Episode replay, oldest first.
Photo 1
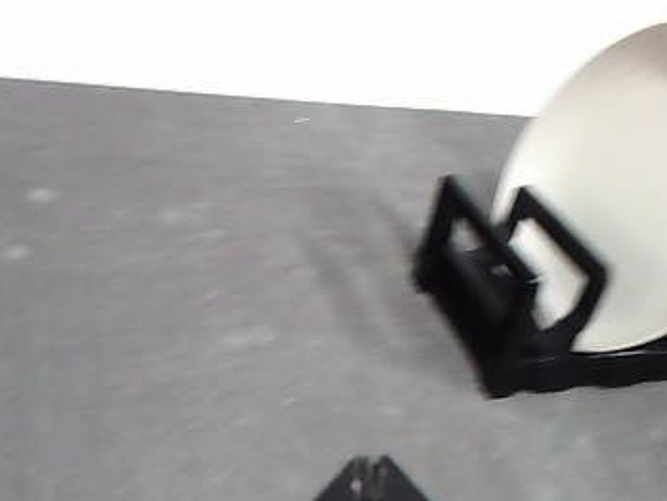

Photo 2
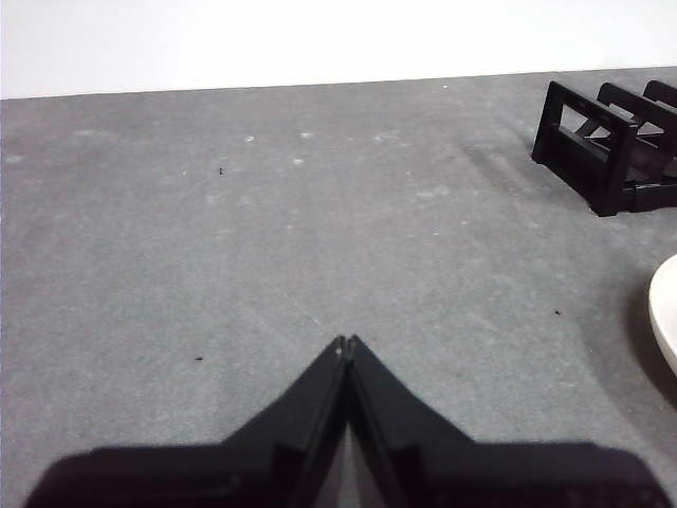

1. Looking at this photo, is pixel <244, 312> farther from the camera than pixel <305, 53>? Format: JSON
{"answer": false}
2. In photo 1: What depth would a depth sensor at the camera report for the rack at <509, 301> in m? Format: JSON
{"answer_m": 0.480}
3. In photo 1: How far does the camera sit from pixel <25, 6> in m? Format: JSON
{"answer_m": 0.713}
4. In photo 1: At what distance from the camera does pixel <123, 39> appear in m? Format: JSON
{"answer_m": 0.750}
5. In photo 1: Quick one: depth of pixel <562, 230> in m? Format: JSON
{"answer_m": 0.506}
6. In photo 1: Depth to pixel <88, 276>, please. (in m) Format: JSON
{"answer_m": 0.508}
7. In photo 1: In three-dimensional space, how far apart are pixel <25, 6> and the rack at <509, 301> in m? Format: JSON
{"answer_m": 0.466}
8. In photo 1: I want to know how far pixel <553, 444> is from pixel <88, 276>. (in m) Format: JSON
{"answer_m": 0.278}
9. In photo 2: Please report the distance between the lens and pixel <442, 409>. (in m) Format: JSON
{"answer_m": 0.248}
